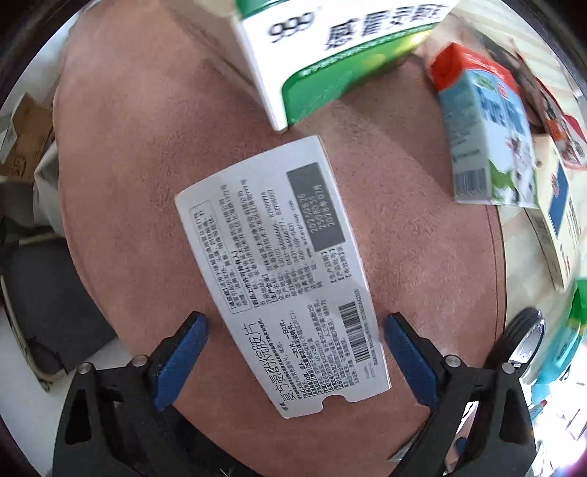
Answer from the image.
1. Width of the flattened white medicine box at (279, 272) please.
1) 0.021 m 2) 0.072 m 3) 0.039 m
2
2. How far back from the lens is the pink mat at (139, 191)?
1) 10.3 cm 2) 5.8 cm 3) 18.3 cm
1
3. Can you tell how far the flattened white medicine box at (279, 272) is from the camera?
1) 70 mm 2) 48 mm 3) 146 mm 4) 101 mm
4
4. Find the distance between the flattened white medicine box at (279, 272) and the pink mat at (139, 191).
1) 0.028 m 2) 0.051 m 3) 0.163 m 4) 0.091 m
4
